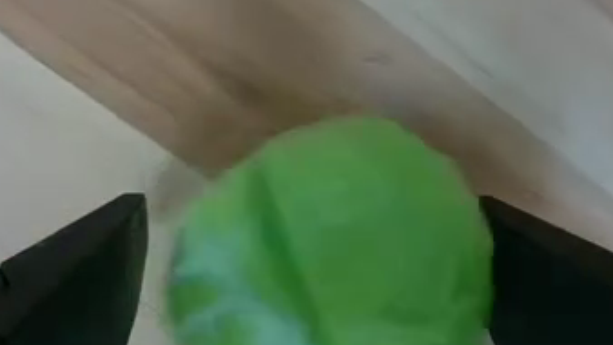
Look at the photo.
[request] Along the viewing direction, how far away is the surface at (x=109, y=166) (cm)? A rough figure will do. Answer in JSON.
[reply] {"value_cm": 11}
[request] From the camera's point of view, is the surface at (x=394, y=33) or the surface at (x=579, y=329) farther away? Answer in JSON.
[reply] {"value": "surface at (x=394, y=33)"}
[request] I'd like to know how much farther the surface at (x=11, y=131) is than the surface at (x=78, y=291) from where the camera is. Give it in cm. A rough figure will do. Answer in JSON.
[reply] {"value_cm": 3}
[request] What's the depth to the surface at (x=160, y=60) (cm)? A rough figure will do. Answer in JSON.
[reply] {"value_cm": 10}
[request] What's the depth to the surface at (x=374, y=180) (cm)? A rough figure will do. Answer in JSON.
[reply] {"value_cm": 9}
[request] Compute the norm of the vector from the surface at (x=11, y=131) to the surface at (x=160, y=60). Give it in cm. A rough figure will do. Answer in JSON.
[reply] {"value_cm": 3}
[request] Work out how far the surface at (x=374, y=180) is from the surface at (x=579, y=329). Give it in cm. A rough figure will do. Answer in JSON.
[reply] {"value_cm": 3}
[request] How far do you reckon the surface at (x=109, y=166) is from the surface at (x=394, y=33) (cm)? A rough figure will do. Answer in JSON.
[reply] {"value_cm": 6}
